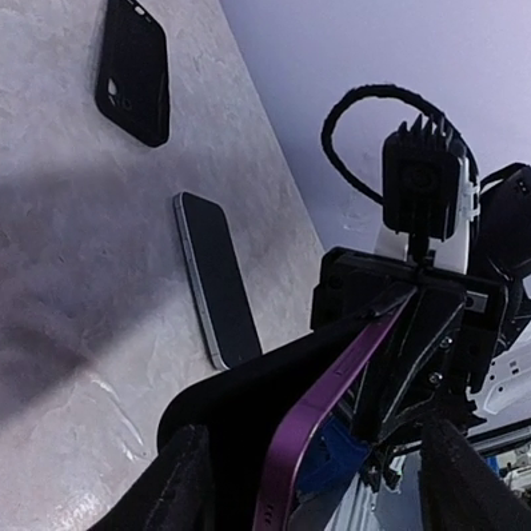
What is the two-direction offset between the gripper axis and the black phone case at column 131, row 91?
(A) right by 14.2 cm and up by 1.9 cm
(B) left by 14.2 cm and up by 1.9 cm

B

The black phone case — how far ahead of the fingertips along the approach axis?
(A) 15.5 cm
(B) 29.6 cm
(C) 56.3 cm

B

